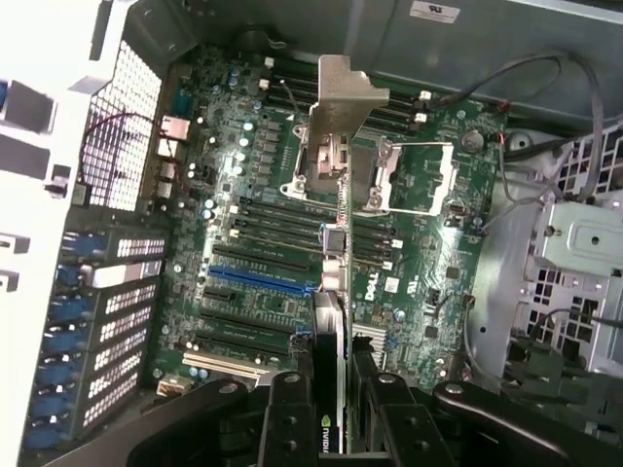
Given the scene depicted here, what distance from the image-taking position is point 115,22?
224 mm

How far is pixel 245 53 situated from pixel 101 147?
0.17 metres

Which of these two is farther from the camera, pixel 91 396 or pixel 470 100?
pixel 470 100

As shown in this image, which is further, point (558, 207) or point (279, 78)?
point (279, 78)

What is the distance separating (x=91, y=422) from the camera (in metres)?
0.27

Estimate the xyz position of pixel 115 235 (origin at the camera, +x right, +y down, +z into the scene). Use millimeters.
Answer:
(-131, -2, 255)

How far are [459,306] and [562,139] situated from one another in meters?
0.19

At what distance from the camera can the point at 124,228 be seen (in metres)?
0.27

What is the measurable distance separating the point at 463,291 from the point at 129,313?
0.954ft

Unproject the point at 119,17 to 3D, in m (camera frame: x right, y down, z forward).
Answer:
(-0.113, -0.130, 0.224)

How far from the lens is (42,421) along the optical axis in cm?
24.1

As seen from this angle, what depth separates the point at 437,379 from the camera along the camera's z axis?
0.35 m

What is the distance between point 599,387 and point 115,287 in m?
0.36

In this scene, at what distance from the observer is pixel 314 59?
1.161 ft

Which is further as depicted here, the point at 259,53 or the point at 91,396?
the point at 259,53

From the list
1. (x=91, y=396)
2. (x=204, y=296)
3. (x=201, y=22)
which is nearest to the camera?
(x=91, y=396)

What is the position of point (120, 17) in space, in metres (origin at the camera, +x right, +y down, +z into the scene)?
(-0.112, -0.131, 0.224)

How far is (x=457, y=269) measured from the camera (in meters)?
0.35

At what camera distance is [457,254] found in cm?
35.6

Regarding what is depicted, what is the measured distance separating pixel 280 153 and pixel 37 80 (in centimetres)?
25.8

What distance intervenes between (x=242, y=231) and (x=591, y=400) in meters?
0.30

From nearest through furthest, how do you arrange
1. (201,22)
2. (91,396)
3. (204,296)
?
(91,396), (201,22), (204,296)

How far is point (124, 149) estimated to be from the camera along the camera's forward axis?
282 mm
